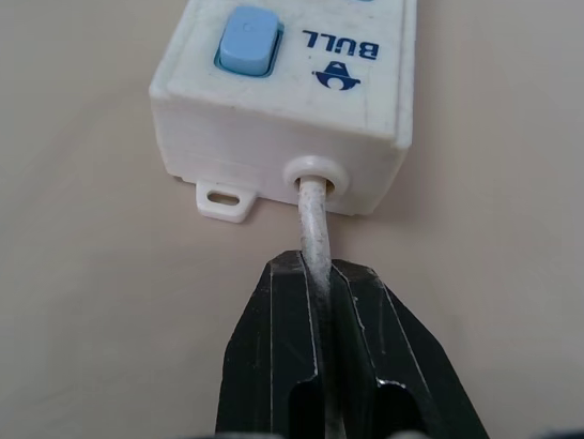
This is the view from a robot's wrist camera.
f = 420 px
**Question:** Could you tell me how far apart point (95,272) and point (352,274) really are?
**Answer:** Just about 7.2 cm.

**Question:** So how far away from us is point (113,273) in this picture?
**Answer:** It's roughly 11.3 cm from the lens.

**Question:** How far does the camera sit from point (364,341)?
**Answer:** About 6.5 cm from the camera.

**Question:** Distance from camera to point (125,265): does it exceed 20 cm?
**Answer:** Nope

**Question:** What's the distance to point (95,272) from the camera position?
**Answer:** The camera is 11.2 cm from point (95,272).

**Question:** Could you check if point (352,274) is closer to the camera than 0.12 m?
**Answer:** Yep

